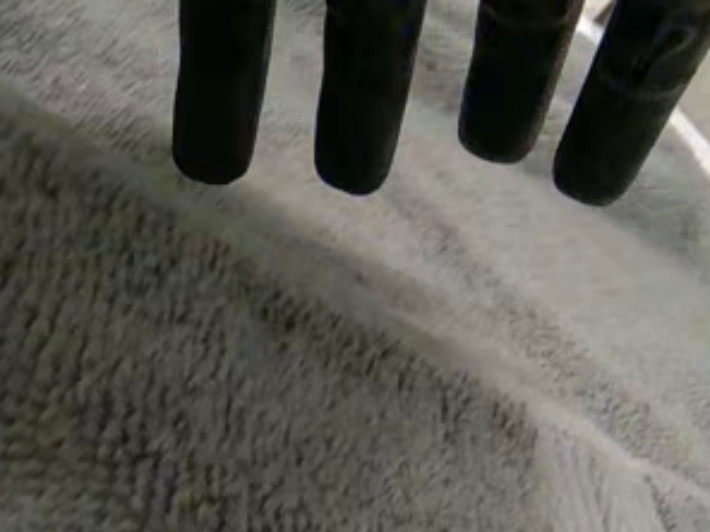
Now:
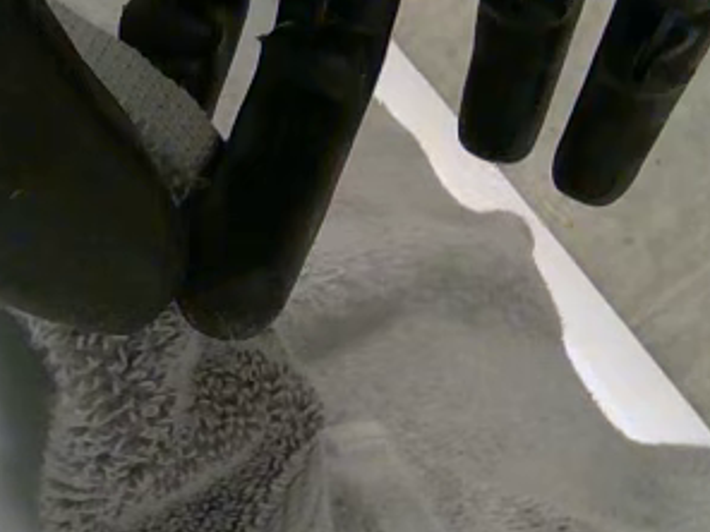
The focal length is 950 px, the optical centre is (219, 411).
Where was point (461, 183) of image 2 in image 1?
out of view
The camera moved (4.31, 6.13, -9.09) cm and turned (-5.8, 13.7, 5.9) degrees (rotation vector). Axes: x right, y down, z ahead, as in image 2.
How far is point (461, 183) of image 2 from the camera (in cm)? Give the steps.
In image 1: out of view, so can't triangulate
Estimated depth: about 63.6 cm
